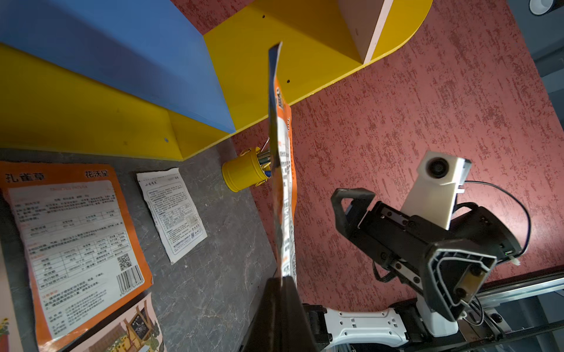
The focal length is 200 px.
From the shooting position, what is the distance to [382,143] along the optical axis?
675 millimetres

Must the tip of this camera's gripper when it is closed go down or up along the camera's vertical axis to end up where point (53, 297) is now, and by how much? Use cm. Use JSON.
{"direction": "down", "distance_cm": 5.9}

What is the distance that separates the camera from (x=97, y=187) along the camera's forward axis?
0.254 m

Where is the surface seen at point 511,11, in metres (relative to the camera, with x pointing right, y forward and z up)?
(0.679, 0.581, 0.448)

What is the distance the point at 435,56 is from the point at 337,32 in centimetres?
50.0

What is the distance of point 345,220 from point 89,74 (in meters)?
0.272

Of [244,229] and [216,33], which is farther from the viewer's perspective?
[244,229]

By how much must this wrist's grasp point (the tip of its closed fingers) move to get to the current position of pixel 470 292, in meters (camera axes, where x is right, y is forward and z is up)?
(0.158, 0.069, -0.041)

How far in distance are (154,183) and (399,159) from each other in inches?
27.63

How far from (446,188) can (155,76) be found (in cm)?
33.4

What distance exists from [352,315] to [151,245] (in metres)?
0.439

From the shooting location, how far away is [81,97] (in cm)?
26.7

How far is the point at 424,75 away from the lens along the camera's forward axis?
0.637 meters

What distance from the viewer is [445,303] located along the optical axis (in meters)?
0.156

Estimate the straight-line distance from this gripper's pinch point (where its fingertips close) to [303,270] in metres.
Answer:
0.734

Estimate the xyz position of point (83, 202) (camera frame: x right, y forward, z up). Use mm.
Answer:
(-233, 235, -31)

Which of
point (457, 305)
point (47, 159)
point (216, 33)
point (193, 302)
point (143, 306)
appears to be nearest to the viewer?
point (457, 305)

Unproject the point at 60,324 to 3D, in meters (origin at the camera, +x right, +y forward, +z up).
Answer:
(-0.206, 0.185, -0.132)

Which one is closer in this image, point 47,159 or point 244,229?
point 47,159

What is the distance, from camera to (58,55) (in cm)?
13.2

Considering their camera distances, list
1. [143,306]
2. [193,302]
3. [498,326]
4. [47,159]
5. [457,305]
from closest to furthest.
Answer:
1. [457,305]
2. [47,159]
3. [143,306]
4. [193,302]
5. [498,326]

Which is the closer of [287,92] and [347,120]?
[287,92]

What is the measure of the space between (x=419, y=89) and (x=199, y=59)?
667 millimetres

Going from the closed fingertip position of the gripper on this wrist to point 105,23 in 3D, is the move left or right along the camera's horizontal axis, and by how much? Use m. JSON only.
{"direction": "left", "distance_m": 0.156}

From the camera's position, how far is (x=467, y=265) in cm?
16.6

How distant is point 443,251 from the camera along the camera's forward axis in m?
0.146

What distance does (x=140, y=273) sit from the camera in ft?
0.878
